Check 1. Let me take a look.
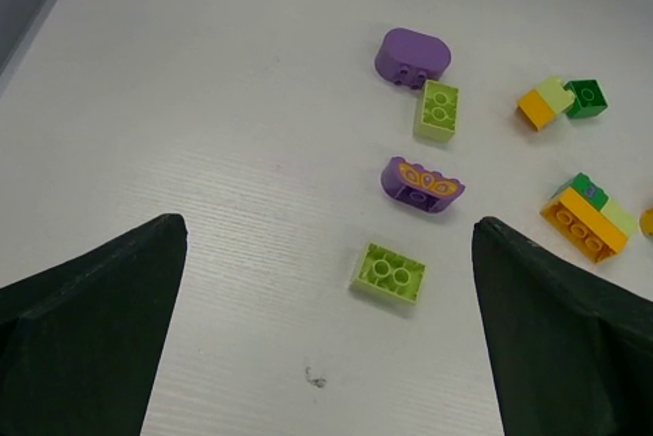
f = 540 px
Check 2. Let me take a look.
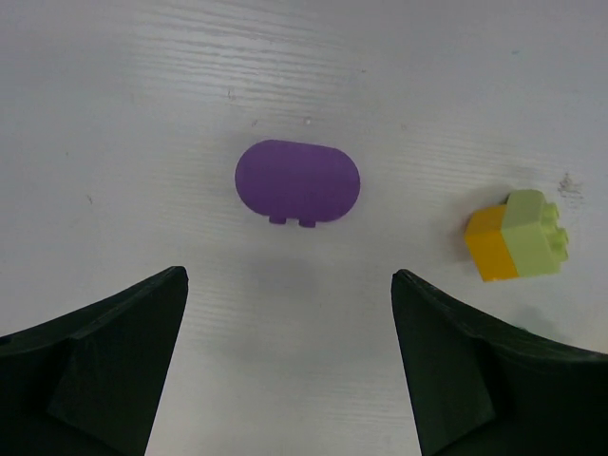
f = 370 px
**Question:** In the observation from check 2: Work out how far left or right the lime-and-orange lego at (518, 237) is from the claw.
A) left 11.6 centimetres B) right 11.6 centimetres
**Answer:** B)

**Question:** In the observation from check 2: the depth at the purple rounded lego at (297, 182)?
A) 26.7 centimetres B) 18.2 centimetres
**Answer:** B)

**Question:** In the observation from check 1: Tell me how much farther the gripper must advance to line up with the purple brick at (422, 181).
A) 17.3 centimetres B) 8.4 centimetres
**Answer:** A)

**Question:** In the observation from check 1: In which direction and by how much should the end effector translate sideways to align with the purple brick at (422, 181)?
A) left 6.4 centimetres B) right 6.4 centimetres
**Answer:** B)

